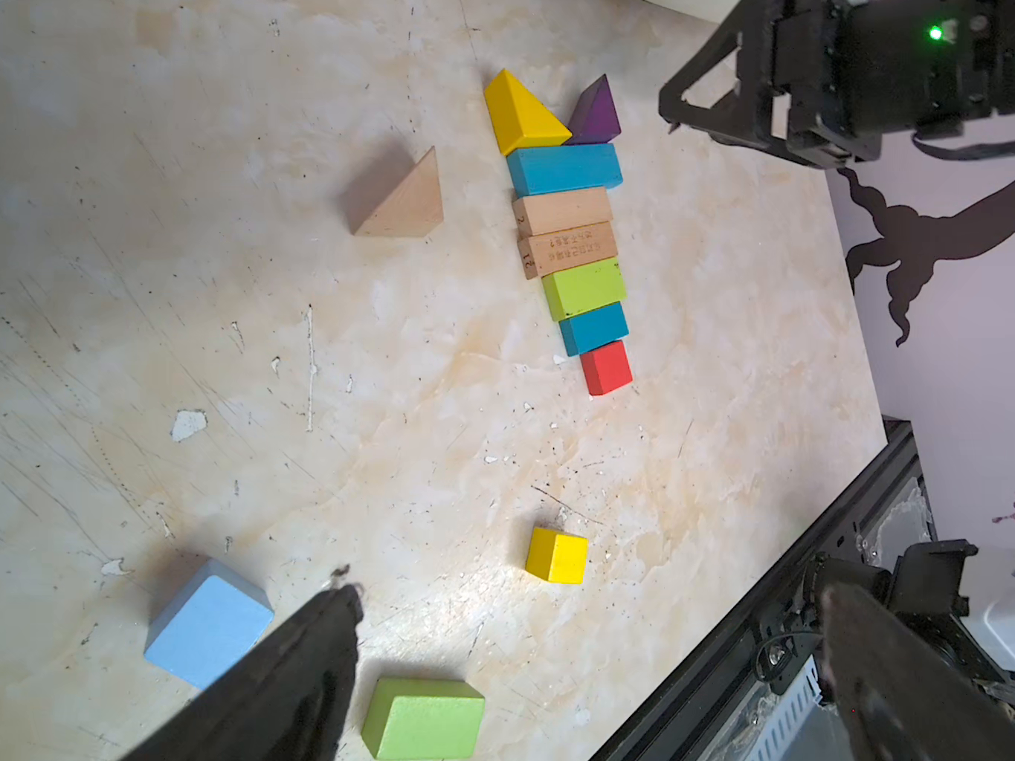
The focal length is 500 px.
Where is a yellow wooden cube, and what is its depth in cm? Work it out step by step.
Location: (555, 551)
Edge pixels: (528, 551), (584, 562)
Apparent size = sqrt((584 - 528)^2 + (562 - 551)^2) = 57 px
Physical size: about 3.4 cm
Depth = focal length * physical size / apparent size = 500 * 3.4 / 57 = 29.8 cm
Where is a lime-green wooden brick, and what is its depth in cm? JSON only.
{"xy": [584, 288], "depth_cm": 34.3}
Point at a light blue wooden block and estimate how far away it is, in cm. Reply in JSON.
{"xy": [217, 617], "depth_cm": 19.0}
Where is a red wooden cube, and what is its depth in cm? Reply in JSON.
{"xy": [604, 363], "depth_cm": 34.6}
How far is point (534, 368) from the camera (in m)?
0.328
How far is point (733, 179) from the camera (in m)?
0.500
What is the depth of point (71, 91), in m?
0.205
